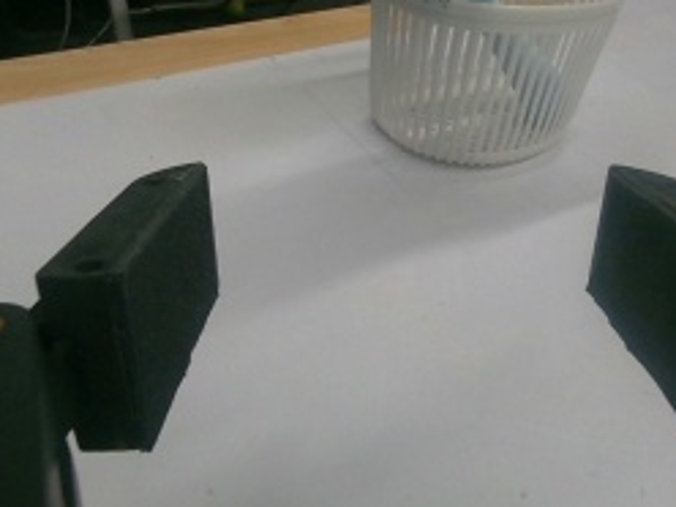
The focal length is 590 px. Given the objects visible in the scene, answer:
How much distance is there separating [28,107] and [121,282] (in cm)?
32.6

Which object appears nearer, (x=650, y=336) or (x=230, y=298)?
(x=650, y=336)

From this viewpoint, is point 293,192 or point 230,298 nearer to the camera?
point 230,298

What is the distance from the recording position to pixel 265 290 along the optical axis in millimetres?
259

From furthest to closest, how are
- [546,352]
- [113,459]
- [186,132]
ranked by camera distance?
1. [186,132]
2. [546,352]
3. [113,459]

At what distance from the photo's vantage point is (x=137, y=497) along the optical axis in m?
0.191

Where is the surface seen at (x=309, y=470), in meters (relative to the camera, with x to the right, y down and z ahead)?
(-0.009, 0.073, 0.201)

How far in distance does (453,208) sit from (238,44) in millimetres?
255

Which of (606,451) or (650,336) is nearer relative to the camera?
(650,336)

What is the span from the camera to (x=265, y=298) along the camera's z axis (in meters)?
0.255

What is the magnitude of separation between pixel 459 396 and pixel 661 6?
1.644 feet

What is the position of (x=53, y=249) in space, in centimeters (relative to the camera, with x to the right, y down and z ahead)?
(-12.6, -0.2, 27.0)

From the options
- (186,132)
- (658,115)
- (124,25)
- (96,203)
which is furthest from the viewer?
(124,25)

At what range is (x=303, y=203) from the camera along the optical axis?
0.993 feet

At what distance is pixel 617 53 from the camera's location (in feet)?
1.510

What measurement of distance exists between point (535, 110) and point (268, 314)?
0.584ft

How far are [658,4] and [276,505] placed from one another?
58.1cm

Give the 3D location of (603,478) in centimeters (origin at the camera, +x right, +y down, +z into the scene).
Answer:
(9.4, 7.9, 20.3)

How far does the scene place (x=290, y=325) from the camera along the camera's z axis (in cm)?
24.5

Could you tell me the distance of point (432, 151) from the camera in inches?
12.88

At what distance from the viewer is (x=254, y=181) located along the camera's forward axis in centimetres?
31.3

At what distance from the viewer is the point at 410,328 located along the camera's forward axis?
248 mm
